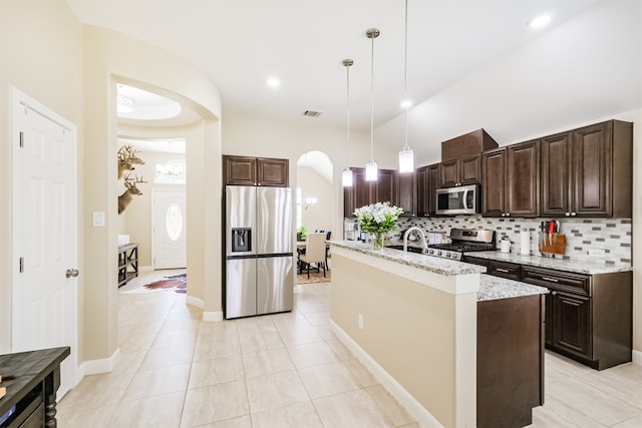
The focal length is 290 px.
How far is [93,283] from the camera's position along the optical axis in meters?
2.59

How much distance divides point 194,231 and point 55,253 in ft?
7.84

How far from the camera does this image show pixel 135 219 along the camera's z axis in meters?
7.31

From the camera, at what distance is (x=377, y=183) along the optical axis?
5.46 m

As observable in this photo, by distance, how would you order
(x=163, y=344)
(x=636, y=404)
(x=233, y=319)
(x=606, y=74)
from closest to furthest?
(x=636, y=404), (x=606, y=74), (x=163, y=344), (x=233, y=319)

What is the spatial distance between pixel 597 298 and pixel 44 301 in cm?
446

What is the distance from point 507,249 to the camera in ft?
12.6

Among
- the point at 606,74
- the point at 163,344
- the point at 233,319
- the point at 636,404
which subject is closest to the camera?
the point at 636,404

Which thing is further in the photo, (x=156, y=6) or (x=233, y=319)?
(x=233, y=319)

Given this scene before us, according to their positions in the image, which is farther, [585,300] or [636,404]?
[585,300]

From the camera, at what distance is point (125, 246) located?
241 inches

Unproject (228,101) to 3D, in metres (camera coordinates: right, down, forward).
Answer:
(-1.35, -1.63, 4.20)

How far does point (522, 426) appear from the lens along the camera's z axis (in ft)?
6.14

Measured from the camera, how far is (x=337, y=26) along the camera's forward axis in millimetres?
2531

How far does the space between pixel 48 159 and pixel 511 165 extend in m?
4.57

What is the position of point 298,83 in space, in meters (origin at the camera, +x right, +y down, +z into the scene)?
(-0.28, -1.65, 3.65)

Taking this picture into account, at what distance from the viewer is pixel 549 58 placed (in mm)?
2736

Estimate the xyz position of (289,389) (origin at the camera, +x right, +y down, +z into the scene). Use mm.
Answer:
(-258, 1433, 2363)

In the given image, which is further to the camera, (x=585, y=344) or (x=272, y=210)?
(x=272, y=210)

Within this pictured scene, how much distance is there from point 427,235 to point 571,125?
274 cm

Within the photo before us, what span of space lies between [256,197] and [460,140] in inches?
124

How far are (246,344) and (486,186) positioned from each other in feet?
12.0

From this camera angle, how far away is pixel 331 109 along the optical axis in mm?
4527
